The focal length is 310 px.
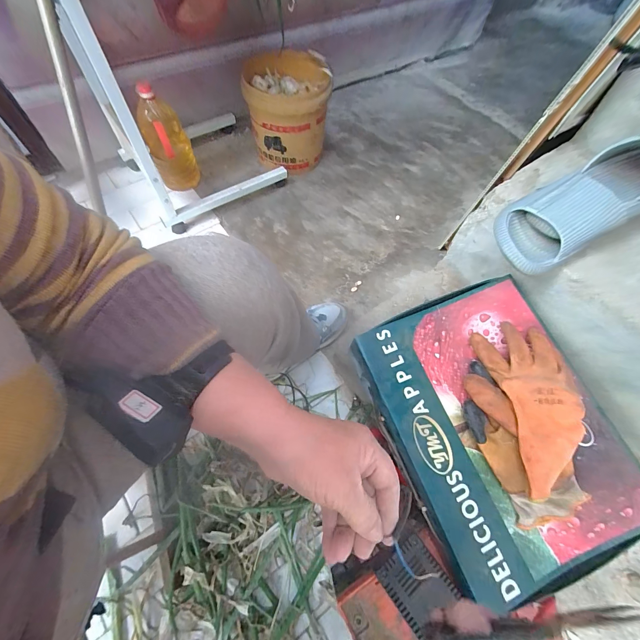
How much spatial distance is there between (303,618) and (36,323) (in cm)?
64.0

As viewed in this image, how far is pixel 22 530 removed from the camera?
0.187 metres

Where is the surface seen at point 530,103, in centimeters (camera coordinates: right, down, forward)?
(72.5, -74.9, 107.2)

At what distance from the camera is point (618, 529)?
0.384 meters

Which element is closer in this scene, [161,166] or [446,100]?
[161,166]

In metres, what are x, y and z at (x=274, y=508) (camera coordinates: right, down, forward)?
(-0.087, 0.354, 0.588)

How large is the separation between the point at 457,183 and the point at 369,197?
0.300 m

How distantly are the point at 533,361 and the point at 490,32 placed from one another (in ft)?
4.889

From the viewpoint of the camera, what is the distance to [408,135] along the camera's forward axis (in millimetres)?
1117

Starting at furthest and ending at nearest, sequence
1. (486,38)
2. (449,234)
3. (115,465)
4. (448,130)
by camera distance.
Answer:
1. (486,38)
2. (448,130)
3. (449,234)
4. (115,465)

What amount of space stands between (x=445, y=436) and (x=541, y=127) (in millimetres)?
550

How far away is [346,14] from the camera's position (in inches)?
44.03

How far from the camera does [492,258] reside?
536 millimetres

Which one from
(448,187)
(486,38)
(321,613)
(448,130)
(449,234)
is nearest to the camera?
(321,613)

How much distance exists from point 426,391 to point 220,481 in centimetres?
41.9

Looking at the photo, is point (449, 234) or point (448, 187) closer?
point (449, 234)

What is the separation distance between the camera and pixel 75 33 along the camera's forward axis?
52.5 cm

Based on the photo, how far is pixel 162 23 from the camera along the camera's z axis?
83.0 centimetres

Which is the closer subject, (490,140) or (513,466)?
(513,466)

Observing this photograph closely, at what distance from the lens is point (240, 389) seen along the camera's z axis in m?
0.234

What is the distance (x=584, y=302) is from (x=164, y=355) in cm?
53.5

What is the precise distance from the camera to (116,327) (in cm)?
22.0

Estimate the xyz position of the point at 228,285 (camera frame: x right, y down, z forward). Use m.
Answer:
(-0.089, -0.034, 0.303)
